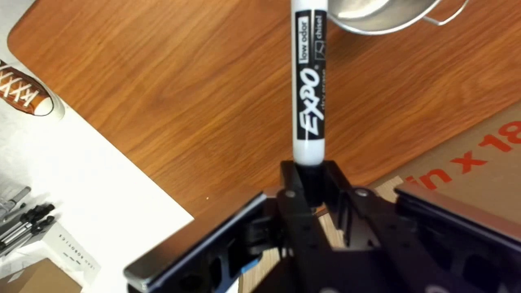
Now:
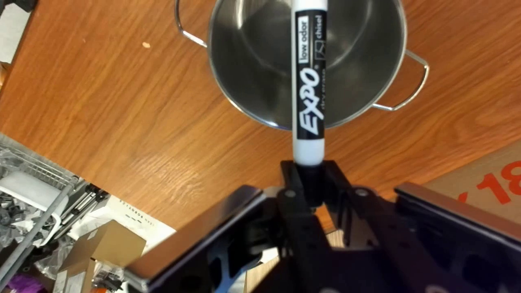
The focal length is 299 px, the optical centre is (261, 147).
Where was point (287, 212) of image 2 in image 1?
on the gripper
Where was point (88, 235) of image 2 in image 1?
[10, 277]
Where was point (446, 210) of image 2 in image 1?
on the gripper
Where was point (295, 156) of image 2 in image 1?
moved
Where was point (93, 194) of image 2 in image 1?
[29, 225]
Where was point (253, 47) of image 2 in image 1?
out of view
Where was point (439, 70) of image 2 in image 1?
[454, 29]
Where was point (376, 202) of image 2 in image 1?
on the gripper
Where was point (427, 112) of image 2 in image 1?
[441, 70]
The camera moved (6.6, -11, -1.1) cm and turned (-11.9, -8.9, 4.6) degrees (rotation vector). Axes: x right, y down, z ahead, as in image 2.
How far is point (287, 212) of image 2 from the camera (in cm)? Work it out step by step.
Match in image 1: it moves with the camera, so can't triangulate
Depth ≈ 11.3 cm
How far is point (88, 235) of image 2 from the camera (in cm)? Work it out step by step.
Match in image 1: (10, 277)
Lens distortion: small
Corrected for the turn = (10, 277) rotated by (11.9, 8.9, -4.6) degrees = (100, 214)
Shift in y = 214 − 235 = -21 px
Pixels from centre = 214 − 147 = 67 px
Depth = (focal length × move down − pixels from centre × move ahead) ÷ shift = (299 × (-11) − 67 × (-1.1)) ÷ (-21) = (-3289 − (-73.7)) ÷ (-21) = -3215.3 ÷ (-21) = 153.1 cm
